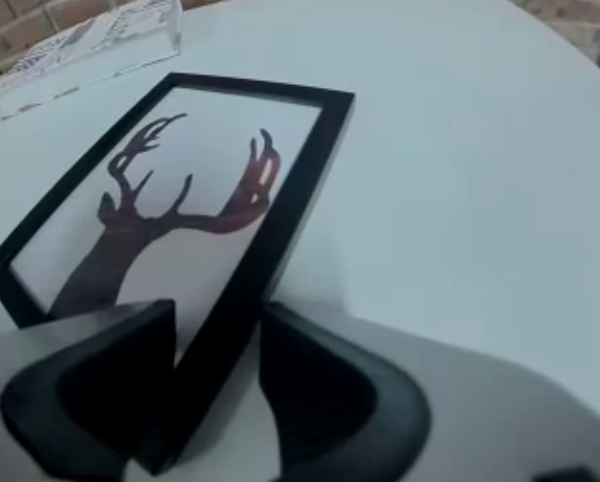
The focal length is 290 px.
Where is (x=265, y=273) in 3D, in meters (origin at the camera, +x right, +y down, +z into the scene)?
(-0.016, 0.016, 0.142)

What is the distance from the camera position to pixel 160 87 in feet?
0.70

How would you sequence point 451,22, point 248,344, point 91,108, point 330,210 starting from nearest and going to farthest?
point 248,344 < point 330,210 < point 91,108 < point 451,22

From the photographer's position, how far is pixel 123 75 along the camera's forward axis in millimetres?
231

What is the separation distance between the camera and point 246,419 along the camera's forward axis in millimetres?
108

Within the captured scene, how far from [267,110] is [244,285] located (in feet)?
0.41

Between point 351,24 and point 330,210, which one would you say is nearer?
point 330,210

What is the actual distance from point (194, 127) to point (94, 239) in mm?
105

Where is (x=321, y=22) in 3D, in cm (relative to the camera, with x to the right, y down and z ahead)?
(3.5, -22.4, 25.3)

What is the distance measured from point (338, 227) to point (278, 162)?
5.6 centimetres

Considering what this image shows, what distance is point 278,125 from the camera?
7.30 inches

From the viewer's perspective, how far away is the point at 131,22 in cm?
22.7

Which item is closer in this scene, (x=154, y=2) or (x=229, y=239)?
(x=229, y=239)

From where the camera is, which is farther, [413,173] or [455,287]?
[413,173]

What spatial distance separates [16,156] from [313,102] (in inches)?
11.04

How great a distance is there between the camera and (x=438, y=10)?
0.26 m

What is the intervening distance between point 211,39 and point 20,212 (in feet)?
0.85

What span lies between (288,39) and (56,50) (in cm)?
29.7

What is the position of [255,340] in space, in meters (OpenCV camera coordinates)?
(-0.018, 0.045, 0.132)

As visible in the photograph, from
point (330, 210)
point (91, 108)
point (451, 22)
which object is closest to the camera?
point (330, 210)

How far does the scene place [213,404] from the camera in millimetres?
124

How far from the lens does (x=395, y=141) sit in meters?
0.17

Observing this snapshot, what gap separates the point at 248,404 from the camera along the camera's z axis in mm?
111
